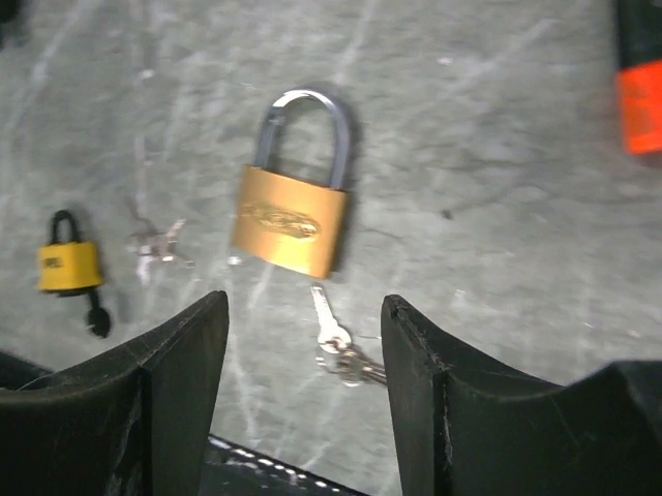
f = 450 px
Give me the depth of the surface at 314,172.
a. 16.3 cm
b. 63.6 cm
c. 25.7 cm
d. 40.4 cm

c.

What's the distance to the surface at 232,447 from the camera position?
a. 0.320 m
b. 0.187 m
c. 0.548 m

a.

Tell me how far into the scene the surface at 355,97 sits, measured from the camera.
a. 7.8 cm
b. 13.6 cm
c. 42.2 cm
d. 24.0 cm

d.

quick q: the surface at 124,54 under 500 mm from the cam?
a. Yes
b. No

a.

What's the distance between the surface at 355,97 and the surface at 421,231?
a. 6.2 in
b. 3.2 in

b.

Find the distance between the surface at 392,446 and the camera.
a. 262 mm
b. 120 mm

a.

